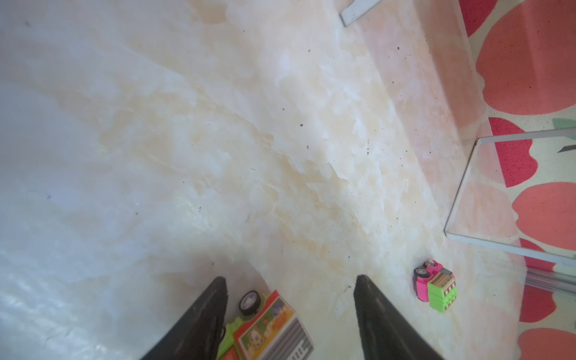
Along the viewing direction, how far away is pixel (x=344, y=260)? ~17.3 centimeters.
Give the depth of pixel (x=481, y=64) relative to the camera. ~37.7 centimeters.
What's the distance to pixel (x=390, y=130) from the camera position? ~21.8 centimeters.
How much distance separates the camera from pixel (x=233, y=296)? ~12.2 centimeters.
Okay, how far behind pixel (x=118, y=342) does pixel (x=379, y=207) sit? ~11.0 centimeters.
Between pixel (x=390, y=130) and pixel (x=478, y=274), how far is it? ~31.6 centimeters.
